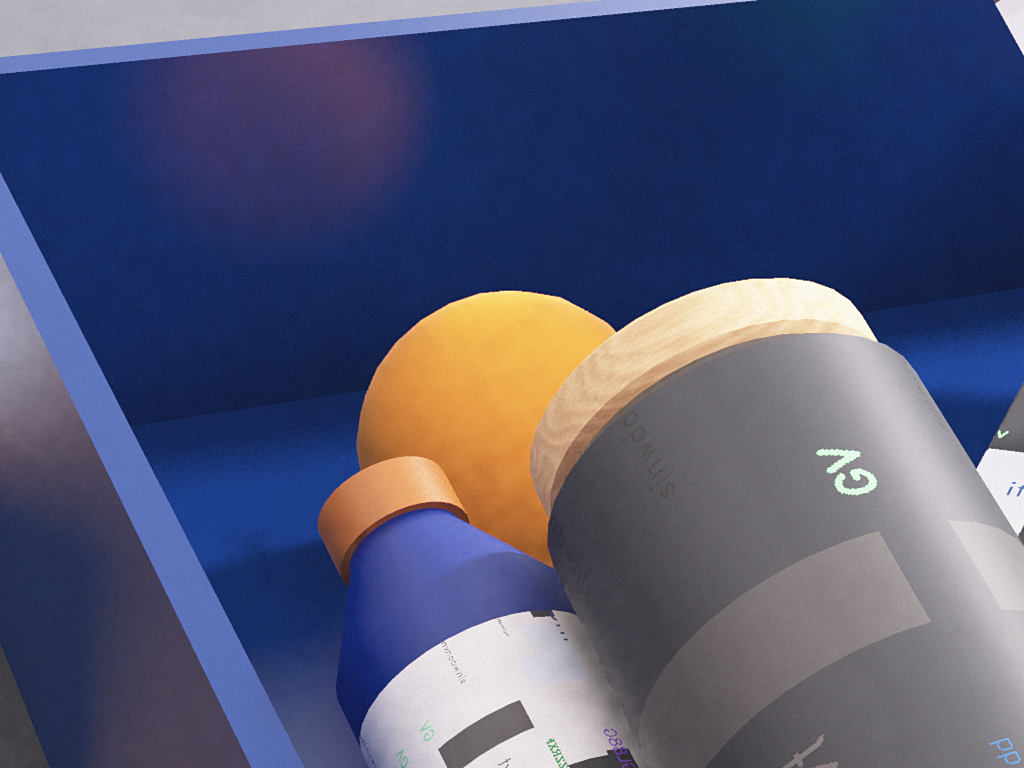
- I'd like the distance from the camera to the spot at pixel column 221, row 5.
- 254.4 cm
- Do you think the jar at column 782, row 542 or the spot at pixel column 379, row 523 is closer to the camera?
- The jar at column 782, row 542
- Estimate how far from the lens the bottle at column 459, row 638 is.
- 49.1 cm
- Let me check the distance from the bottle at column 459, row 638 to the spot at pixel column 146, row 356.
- 24.1 cm
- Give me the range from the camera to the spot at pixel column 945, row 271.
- 81.7 cm
